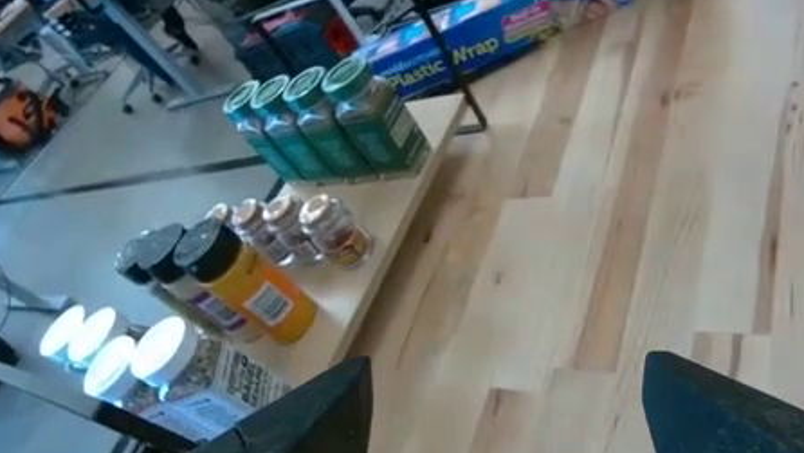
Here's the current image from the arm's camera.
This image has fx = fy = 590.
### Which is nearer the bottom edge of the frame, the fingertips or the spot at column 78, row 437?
The spot at column 78, row 437 is nearer the bottom of the frame than the fingertips.

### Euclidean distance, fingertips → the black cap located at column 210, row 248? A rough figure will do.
35cm, roughly.

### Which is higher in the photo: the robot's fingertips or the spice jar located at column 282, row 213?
In the photo, the spice jar located at column 282, row 213 appears higher than the robot's fingertips.

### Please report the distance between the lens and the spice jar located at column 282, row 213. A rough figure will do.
Around 49cm.

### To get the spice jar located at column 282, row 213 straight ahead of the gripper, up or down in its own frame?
The gripper should go down.

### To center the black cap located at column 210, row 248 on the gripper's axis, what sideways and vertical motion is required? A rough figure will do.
It's 18cm left and 6cm down.

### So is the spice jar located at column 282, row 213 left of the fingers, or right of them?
Left!

